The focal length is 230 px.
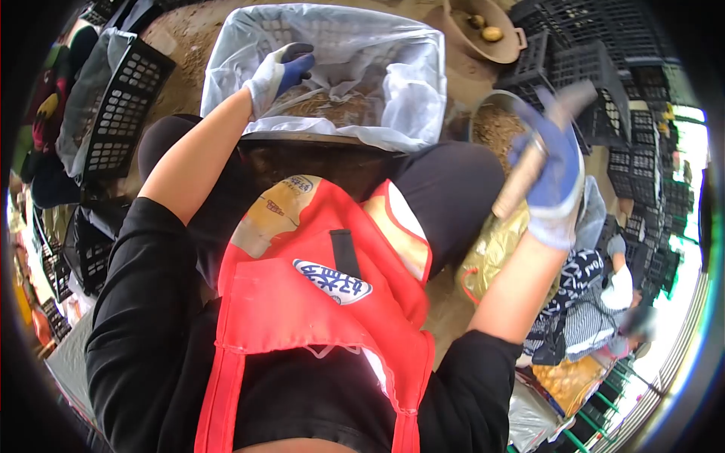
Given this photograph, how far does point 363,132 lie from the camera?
0.45 m

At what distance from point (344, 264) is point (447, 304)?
775mm

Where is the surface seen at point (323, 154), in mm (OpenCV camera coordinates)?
(-120, -201, 689)

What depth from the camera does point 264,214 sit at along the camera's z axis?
367 millimetres

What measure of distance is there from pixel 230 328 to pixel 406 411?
0.570 ft

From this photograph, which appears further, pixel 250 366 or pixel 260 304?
pixel 260 304

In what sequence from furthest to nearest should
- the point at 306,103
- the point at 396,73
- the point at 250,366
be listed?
the point at 306,103 → the point at 396,73 → the point at 250,366

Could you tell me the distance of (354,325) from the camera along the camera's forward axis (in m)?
0.17

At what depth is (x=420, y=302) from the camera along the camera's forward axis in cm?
38.3

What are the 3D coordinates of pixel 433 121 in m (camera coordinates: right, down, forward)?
(0.147, -0.205, 0.436)

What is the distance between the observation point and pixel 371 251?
1.283 feet

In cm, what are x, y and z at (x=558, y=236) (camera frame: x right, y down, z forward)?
(20.8, 1.7, 18.2)

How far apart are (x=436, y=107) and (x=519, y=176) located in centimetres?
28.1

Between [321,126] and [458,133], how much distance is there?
21.30 inches

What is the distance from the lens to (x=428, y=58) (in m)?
0.42

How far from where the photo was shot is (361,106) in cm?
66.7

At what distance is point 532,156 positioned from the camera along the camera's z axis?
7.83 inches

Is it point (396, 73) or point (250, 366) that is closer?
point (250, 366)

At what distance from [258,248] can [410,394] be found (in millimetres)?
304

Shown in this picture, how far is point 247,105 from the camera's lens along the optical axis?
27.2 centimetres

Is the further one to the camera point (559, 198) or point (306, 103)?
point (306, 103)

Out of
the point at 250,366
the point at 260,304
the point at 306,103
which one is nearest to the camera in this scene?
the point at 250,366

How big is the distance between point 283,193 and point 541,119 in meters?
0.42
